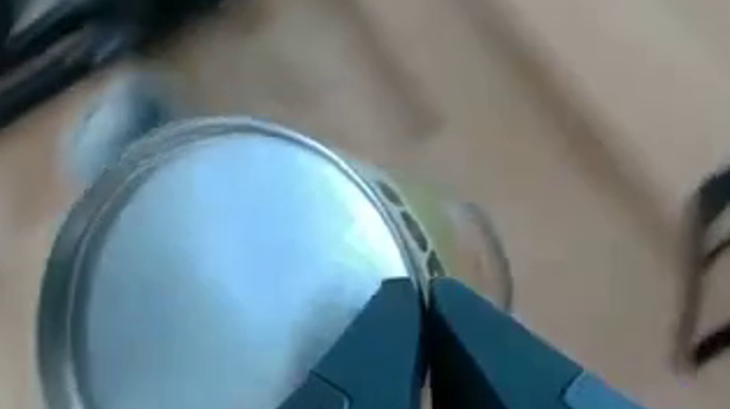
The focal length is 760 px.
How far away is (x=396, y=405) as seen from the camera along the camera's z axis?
69 mm

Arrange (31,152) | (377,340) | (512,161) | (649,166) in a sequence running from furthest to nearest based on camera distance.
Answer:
(31,152)
(512,161)
(649,166)
(377,340)

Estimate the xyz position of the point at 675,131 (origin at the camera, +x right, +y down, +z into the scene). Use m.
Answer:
(0.109, -0.026, 0.266)

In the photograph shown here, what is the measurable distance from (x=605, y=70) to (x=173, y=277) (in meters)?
0.216

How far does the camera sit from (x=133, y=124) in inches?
16.70

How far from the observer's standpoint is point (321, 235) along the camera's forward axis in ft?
0.368

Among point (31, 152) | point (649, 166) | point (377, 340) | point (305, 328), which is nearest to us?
point (377, 340)

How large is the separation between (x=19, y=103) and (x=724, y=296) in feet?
1.673

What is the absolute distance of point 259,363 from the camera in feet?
0.371

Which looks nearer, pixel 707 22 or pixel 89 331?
pixel 89 331

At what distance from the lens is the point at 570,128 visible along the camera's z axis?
443mm

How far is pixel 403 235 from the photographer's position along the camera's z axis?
0.361 feet

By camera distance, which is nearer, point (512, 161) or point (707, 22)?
point (707, 22)

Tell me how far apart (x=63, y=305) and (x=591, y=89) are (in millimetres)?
219

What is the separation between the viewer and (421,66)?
494 millimetres

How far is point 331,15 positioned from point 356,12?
19 millimetres

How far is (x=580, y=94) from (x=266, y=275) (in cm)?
20.2

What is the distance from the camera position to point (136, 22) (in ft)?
1.830

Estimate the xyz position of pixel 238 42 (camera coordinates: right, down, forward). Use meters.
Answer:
(-0.094, -0.120, 0.553)

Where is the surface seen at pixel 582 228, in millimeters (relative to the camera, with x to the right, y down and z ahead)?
(118, 13, 414)

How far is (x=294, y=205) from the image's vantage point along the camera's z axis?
0.114 meters

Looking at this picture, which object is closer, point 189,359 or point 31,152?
point 189,359
